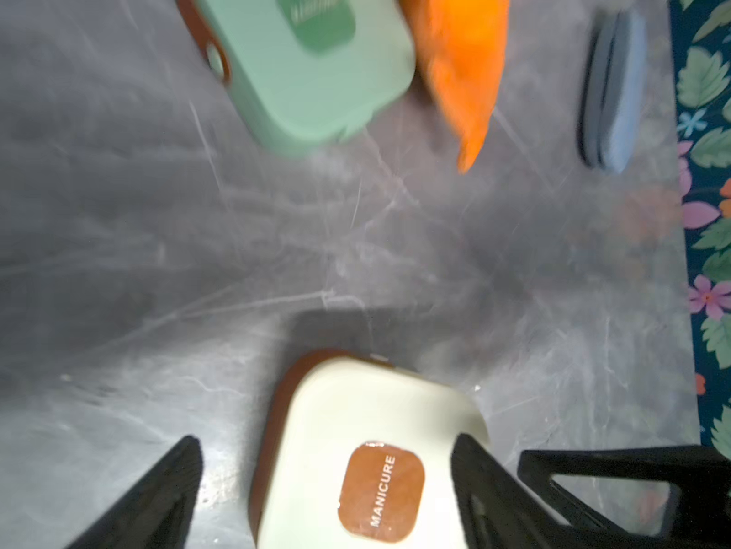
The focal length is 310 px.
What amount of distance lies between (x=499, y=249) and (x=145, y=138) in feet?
0.840

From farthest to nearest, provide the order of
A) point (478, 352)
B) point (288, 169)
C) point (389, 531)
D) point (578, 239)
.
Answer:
point (578, 239) > point (478, 352) > point (288, 169) > point (389, 531)

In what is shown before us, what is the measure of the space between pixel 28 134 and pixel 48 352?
8.3 centimetres

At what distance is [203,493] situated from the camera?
0.141 m

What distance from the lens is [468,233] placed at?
0.816 ft

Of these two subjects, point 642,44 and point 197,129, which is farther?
point 642,44

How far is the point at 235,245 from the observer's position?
0.152 meters

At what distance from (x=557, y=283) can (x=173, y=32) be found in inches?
13.79

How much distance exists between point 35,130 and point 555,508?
0.953 ft

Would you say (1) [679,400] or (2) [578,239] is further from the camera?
(1) [679,400]

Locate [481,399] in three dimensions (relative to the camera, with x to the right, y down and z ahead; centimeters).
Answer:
(8.9, 9.2, 25.0)

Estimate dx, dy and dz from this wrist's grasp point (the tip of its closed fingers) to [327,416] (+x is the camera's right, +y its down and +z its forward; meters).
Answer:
(-0.007, 0.008, 0.039)

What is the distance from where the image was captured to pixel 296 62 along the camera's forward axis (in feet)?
0.471

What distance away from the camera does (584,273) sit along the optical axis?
0.348 meters

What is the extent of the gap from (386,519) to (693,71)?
2.415 ft

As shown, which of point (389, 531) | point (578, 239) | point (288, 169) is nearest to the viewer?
point (389, 531)

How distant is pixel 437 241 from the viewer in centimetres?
22.9

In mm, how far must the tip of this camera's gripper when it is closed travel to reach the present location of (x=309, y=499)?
55

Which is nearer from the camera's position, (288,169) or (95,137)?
(95,137)

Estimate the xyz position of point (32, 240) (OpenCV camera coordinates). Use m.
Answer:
(-0.134, -0.013, 0.109)

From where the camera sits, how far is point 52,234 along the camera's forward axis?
112 mm

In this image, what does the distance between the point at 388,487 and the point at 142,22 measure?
23.0 centimetres

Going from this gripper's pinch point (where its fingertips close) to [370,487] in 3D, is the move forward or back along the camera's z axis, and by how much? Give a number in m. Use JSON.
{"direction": "forward", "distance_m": 0.044}

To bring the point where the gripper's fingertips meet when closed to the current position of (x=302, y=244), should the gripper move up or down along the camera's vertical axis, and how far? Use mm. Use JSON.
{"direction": "up", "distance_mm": 67}

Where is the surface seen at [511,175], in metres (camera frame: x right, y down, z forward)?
(0.124, -0.080, 0.282)

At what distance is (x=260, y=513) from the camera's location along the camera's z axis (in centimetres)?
12.7

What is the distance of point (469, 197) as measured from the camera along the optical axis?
0.820 ft
